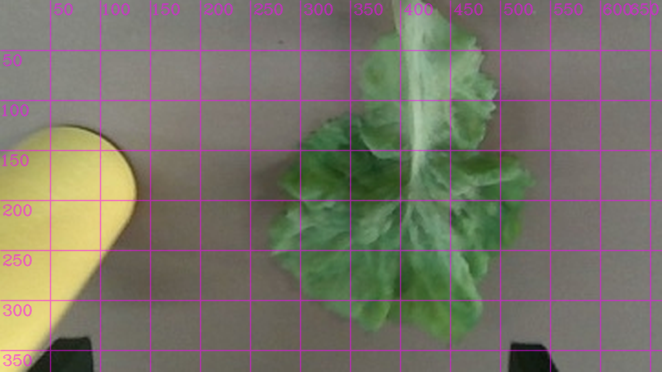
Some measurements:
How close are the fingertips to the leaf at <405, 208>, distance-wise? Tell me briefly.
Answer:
The gap from the gripper tips to the leaf at <405, 208> is around 169mm.
